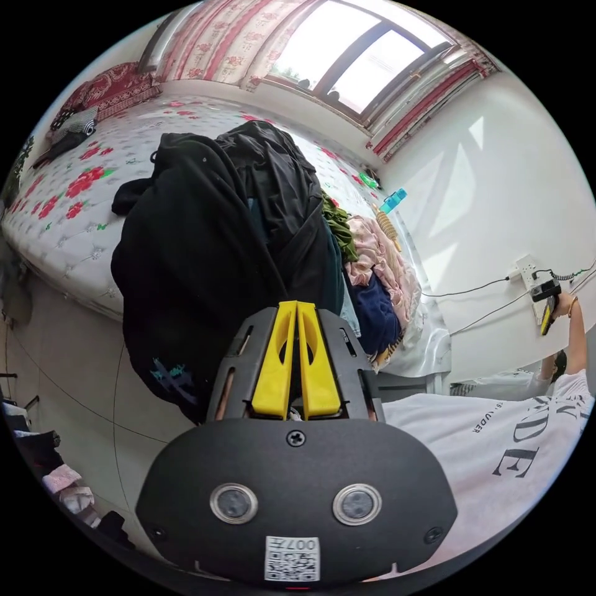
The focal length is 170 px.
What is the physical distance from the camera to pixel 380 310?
0.448 metres

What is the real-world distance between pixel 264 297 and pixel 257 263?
43mm

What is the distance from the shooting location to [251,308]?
21.2 centimetres

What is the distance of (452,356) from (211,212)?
1.046 metres

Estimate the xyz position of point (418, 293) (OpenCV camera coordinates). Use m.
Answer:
(0.433, -0.040, 0.559)

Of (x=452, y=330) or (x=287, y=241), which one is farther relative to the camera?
(x=452, y=330)

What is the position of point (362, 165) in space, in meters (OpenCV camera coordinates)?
(0.685, -1.540, 1.508)

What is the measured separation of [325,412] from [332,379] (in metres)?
0.016

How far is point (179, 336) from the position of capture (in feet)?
0.595

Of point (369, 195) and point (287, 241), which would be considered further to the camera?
point (369, 195)

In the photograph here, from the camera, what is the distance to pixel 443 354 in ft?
2.140

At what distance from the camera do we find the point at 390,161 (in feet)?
4.539

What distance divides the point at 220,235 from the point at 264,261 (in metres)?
0.063

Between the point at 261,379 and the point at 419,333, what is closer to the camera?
the point at 261,379

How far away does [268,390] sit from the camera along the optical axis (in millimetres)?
67

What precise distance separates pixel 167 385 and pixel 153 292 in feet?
0.488

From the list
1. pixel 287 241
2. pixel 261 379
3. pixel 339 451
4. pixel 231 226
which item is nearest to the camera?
pixel 339 451

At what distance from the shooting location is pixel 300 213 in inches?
10.96

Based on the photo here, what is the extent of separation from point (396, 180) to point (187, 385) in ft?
6.548

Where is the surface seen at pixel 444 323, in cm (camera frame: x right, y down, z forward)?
(75.9, 10.0, 73.5)

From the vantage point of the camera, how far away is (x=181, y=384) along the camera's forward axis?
20.7 cm

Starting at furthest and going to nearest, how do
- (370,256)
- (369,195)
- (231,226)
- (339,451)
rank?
(369,195)
(370,256)
(231,226)
(339,451)

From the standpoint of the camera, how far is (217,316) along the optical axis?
0.194 meters
